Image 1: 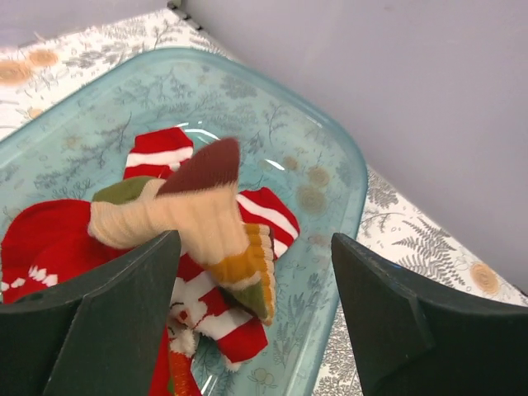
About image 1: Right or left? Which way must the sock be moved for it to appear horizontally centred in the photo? Right.
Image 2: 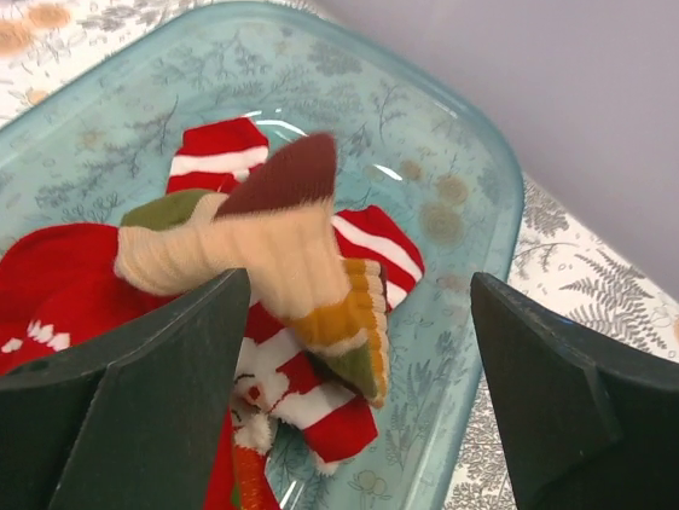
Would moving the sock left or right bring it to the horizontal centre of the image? Right.
